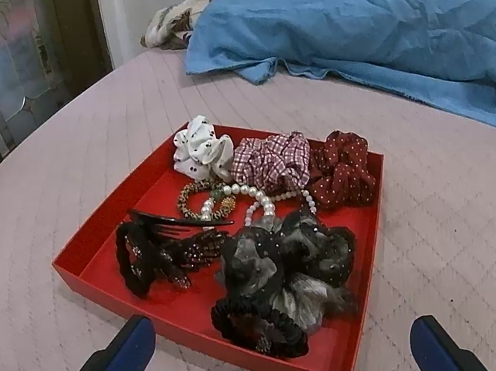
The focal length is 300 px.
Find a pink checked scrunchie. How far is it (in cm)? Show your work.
Location: (274, 163)
Edges: (232, 167), (309, 159)
Size in pixels = √((309 − 232)² + (167 − 159)²) = 77 px
Real size ≈ 7.3 cm
Distance from the camera = focal length × real size ÷ size in pixels = 300 × 7.3 ÷ 77 = 28.4 cm
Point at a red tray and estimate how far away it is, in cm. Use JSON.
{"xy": [178, 313], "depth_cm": 20.6}
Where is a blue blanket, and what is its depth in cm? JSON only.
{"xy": [448, 28], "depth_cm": 41.0}
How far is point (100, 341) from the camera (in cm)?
18.8
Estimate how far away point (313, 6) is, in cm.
48.2
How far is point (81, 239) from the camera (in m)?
0.216
